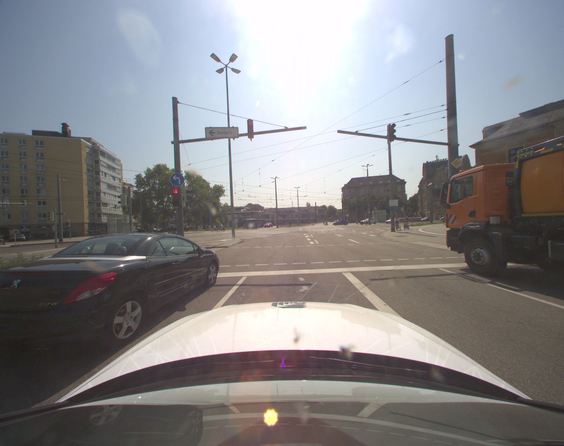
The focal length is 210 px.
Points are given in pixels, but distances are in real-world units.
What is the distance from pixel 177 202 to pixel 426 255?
6569cm

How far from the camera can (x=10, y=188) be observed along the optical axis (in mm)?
45963

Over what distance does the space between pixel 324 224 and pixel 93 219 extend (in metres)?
62.2

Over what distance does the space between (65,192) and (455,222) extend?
7034 cm

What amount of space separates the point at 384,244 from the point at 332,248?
3.91 m

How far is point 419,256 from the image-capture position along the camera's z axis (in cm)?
891

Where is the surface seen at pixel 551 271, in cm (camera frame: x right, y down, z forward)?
(732, 134, 582)

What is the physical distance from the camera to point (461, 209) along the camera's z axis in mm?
6442

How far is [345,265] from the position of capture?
7248 millimetres

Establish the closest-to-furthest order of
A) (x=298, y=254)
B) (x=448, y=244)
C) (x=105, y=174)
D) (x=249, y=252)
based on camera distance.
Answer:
(x=448, y=244)
(x=298, y=254)
(x=249, y=252)
(x=105, y=174)

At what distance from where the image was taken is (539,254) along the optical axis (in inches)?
192

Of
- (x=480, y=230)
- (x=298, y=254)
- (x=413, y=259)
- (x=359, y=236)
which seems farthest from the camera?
(x=359, y=236)

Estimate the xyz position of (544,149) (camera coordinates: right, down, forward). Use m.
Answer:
(5.27, -1.44, 4.30)

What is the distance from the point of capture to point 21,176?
46569 mm

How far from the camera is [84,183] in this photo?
50.2 metres

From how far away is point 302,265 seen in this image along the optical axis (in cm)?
744

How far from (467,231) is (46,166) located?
242 feet

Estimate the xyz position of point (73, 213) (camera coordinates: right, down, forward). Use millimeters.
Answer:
(-49225, -1848, 48992)

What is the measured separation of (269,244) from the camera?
15505mm

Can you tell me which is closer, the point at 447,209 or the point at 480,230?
the point at 480,230

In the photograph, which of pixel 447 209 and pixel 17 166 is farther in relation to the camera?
pixel 17 166

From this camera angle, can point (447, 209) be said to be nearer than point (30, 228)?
Yes

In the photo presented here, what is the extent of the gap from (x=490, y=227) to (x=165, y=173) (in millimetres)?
11613
